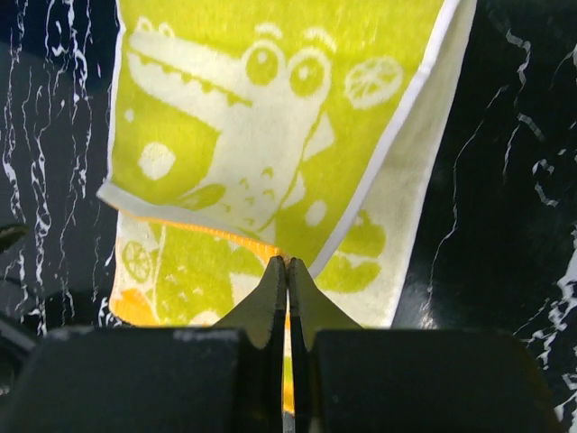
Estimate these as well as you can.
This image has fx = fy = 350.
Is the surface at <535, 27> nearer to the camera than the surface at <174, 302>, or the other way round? the surface at <535, 27>
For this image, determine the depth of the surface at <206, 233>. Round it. approx. 26 centimeters
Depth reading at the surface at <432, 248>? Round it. approx. 20 centimeters
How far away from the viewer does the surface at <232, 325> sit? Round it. approx. 8 centimeters
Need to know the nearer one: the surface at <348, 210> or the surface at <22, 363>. the surface at <348, 210>
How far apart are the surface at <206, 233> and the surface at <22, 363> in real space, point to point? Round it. approx. 33 centimeters
